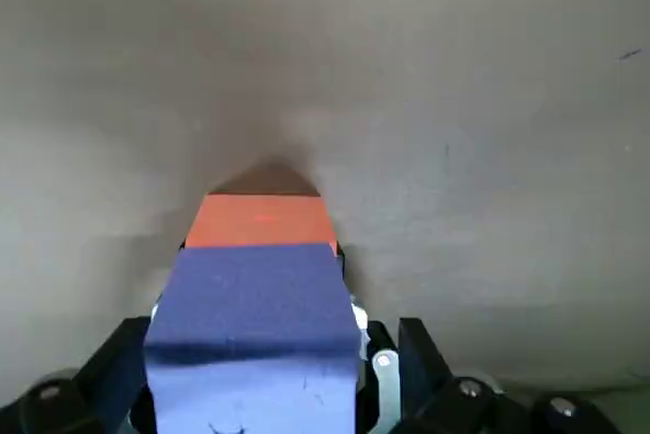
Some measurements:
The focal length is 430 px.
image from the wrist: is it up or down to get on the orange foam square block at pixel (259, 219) up
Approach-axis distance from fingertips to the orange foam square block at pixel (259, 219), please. 39 millimetres
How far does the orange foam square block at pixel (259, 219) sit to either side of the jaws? left: 10 millimetres
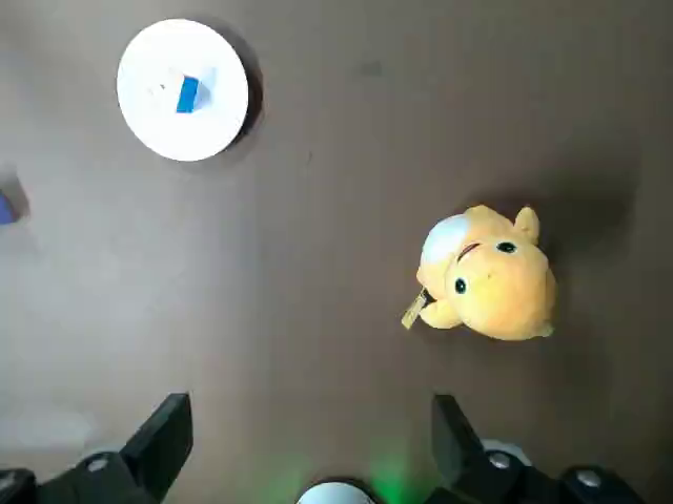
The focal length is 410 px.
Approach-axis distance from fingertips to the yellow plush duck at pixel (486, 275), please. 250 millimetres
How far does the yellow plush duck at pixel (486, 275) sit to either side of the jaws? right: 155 millimetres
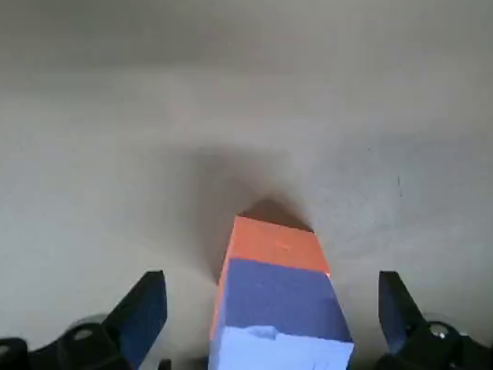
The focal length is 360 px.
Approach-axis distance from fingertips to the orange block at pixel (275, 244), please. 73 millimetres
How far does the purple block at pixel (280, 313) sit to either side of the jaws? right: 2 millimetres
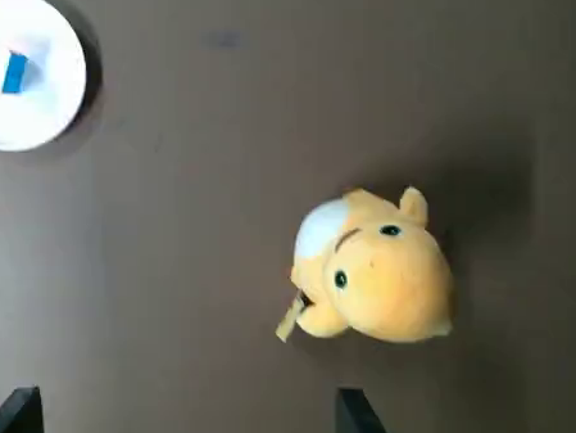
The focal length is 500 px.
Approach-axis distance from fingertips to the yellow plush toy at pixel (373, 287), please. 261 millimetres
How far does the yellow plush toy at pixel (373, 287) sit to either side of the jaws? right: 136 millimetres
